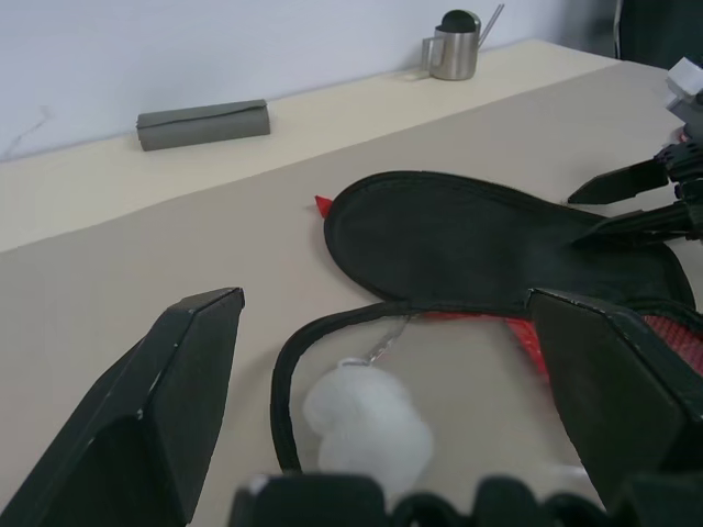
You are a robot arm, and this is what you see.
What's the distance from my viewpoint to the surface at [64, 135] (m)? Round it.

Depth: 0.56 meters.

What's the distance from my viewpoint to the surface at [399, 227] (m)? Round it.

Depth: 0.37 meters.

What's the distance from my viewpoint to the surface at [374, 224] (m)? Round it.

Depth: 0.38 meters.

